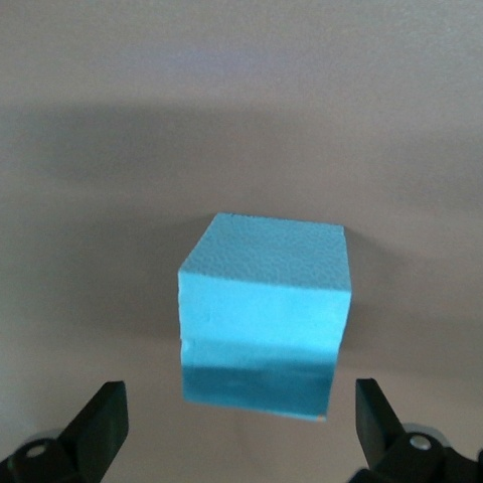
Input: Determine the physical width of the teal cube. No need to be exact.
Output: 0.05 m
Input: Along its longest axis, how long is the teal cube? No need to be exact.
Output: 0.08 m
Input: Let me know the depth of the teal cube. No need to be exact.
Output: 0.13 m
